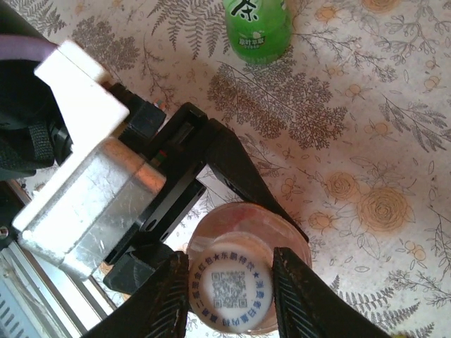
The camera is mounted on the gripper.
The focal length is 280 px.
Prompt: If you ran a tape measure from the lens to each object, which of the white cap @ (232, 292) or the green bottle @ (257, 31) would give the smaller reading?
Response: the white cap

Prompt: If a horizontal line swept up the image from its bottom edge, which would it touch first, the green bottle @ (257, 31) or the white cap @ (232, 292)?
Response: the white cap

